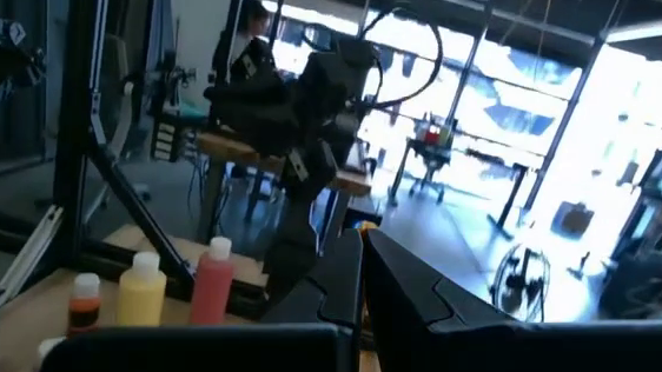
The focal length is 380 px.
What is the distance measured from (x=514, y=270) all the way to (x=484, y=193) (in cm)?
234.6

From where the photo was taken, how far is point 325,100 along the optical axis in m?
0.372

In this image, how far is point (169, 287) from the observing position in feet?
2.074

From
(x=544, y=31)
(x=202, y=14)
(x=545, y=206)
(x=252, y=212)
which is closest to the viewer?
(x=252, y=212)

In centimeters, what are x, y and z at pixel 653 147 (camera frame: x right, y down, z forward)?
(343.0, -40.7, 399.7)

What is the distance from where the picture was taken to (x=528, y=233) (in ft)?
14.225

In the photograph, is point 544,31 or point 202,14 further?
point 544,31

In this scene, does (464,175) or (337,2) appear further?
(464,175)

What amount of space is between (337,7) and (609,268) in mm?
3682

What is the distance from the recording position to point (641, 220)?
341.1 centimetres

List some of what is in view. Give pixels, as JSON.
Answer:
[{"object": "brush", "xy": [365, 226]}]

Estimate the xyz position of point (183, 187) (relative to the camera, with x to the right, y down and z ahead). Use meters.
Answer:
(-1.173, 0.013, 3.030)

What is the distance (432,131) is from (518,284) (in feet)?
7.242

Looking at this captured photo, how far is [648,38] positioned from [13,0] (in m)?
5.401

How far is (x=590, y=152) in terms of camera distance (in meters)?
4.195

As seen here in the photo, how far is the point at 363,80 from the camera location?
413mm

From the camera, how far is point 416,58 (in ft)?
14.242

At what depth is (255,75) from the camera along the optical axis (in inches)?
15.18
